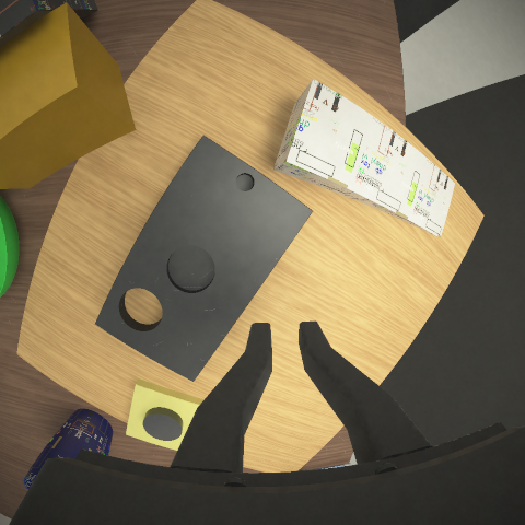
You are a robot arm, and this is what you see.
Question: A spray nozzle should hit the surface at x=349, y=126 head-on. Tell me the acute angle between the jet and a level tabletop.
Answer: about 74 degrees

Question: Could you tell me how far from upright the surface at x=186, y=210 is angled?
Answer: about 90 degrees

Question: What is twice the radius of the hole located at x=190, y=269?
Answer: about 0.04 metres

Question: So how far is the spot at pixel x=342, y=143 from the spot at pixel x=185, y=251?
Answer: about 0.13 metres

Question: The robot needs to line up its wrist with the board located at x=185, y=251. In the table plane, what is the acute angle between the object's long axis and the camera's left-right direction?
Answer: about 55 degrees

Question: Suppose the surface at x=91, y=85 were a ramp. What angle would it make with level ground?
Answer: about 90 degrees

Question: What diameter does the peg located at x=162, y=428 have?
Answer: about 0.04 metres

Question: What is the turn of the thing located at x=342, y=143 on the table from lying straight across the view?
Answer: about 17 degrees

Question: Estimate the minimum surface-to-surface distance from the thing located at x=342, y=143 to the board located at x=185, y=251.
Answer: about 0.01 metres

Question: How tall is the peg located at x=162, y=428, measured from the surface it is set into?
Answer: about 0.01 metres

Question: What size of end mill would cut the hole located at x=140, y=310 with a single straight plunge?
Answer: about 0.04 metres

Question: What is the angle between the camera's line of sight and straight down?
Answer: about 14 degrees

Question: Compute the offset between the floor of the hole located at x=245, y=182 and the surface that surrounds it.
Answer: about 0.01 metres

